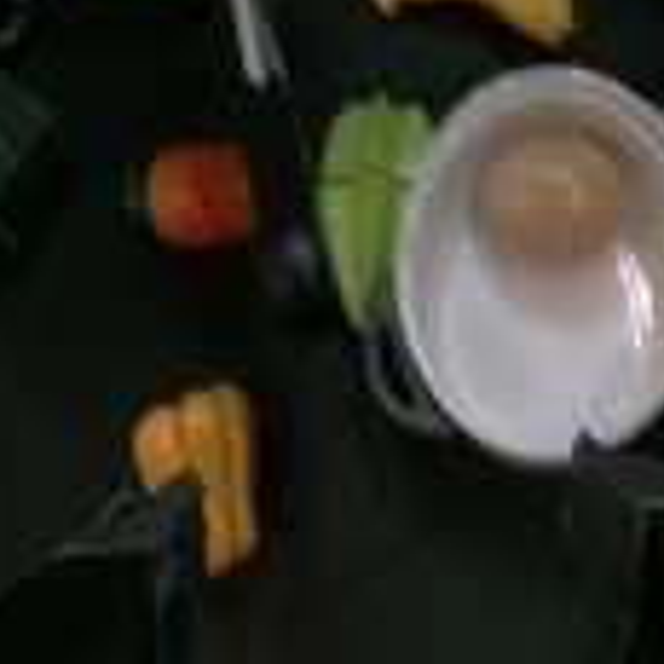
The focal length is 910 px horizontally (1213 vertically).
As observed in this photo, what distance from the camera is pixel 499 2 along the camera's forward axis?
1.289ft

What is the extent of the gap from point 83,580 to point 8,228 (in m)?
0.336

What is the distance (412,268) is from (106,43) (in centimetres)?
19.5

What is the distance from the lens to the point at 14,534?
0.401 m

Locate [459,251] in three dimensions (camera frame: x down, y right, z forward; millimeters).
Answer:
(-25, 54, 386)

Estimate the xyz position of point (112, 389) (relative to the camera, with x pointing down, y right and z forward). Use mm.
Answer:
(20, -98, 407)

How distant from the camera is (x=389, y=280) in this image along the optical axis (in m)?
0.351

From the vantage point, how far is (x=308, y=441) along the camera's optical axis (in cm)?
38.4

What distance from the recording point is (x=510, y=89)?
0.350 metres

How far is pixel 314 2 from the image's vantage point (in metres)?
0.432

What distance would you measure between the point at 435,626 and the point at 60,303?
0.205 m

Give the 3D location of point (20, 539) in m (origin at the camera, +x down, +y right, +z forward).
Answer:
(0.069, -0.138, 0.399)

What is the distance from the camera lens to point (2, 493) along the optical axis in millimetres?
407

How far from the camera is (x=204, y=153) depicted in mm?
394

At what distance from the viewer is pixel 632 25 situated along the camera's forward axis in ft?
1.303

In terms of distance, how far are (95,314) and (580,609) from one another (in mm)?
233

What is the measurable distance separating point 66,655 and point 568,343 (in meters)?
0.307

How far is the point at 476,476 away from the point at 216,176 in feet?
0.473
